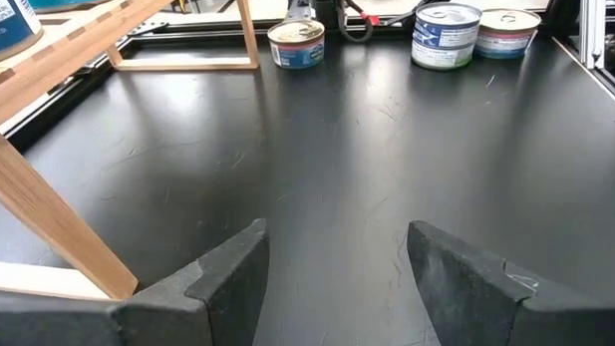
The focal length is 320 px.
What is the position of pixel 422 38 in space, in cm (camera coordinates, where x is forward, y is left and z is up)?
(43.7, -15.6, 18.3)

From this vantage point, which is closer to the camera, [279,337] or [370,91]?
[279,337]

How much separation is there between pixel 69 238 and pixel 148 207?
0.12m

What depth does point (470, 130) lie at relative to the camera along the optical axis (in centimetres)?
34.9

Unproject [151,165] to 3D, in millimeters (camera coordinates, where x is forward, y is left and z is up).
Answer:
(355, 172, 9)

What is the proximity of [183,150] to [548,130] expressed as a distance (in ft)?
1.31

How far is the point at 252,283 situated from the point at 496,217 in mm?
249

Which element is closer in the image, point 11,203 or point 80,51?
point 11,203

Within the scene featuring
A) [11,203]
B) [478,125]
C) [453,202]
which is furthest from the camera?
[478,125]

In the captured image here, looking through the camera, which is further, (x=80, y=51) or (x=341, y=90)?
(x=341, y=90)

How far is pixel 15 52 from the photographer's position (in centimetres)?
16.5

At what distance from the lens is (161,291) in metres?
0.06

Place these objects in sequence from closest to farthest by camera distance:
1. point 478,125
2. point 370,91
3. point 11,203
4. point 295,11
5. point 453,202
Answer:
1. point 11,203
2. point 453,202
3. point 478,125
4. point 370,91
5. point 295,11

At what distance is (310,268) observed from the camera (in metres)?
0.25

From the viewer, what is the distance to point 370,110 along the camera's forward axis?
0.39 meters

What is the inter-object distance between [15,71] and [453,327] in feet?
0.70

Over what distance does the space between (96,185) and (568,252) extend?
0.43 m

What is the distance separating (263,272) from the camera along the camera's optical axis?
0.312ft

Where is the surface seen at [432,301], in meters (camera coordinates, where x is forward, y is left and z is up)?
(0.088, -0.034, -0.036)

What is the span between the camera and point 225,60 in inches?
19.92

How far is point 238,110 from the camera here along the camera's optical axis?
418 mm

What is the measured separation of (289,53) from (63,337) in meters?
0.47

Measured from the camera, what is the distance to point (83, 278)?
24.5 cm
